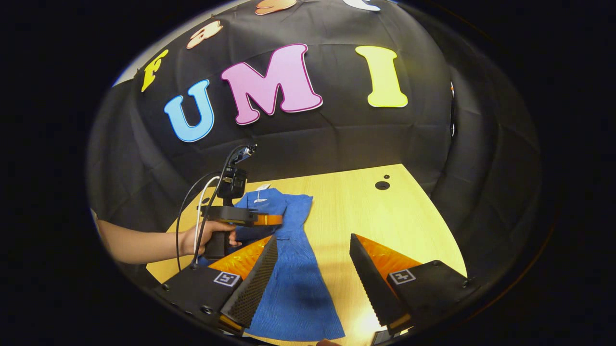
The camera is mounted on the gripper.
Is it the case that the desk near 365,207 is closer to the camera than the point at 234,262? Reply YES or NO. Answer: NO.
